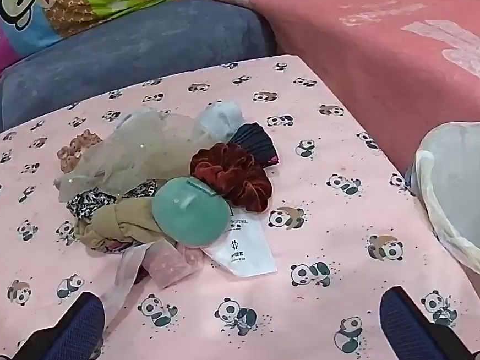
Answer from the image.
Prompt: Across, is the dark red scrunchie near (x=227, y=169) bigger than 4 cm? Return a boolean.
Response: true

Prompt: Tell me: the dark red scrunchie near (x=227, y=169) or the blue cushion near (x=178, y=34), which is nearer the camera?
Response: It's the dark red scrunchie.

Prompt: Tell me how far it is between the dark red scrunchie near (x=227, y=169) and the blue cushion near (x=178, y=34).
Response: 601 mm or so.

